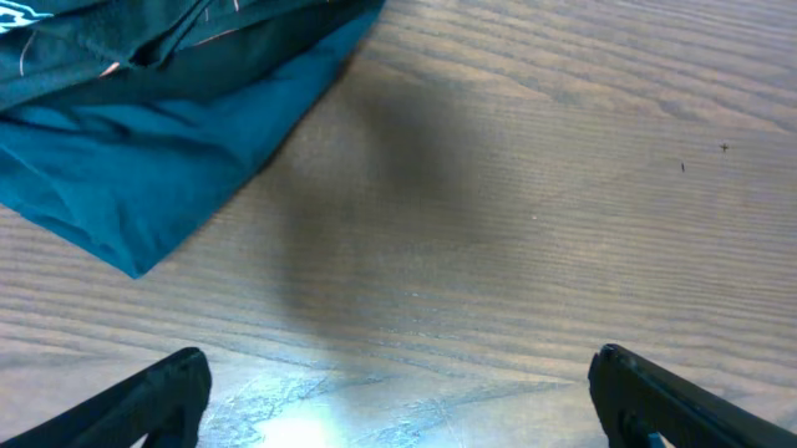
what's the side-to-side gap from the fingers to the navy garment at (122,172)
Best guess: 4.8 in left.
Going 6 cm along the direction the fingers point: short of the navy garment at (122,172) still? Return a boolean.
true
